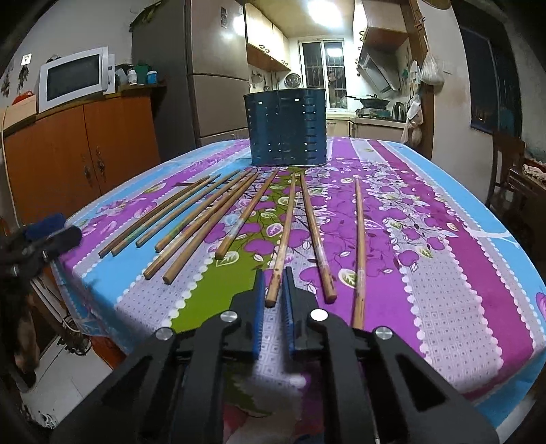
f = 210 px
- which one is more distant the spot at (328, 63) or the spot at (408, 148)
Reply in plain English.
- Between the spot at (408, 148) and the spot at (328, 63), the one that lies farther from the camera is the spot at (328, 63).
- Please identify which of the spot at (298, 295) and the spot at (288, 61) is nearest the camera. Reply in plain English.
- Depth-wise, of the spot at (298, 295) and the spot at (288, 61), the nearer is the spot at (298, 295).
- Could you estimate how far the spot at (170, 174) is from the camera? Reply in plain English.
- The picture puts the spot at (170, 174) at a depth of 427 mm.
- From this vantage point, how far off is the spot at (232, 101)? Reply in plain English.
- The depth of the spot at (232, 101) is 1097 mm.
- How much distance separates the camera from the spot at (329, 229)? Reply in plain English.
- In camera coordinates, the spot at (329, 229) has a depth of 179 mm.
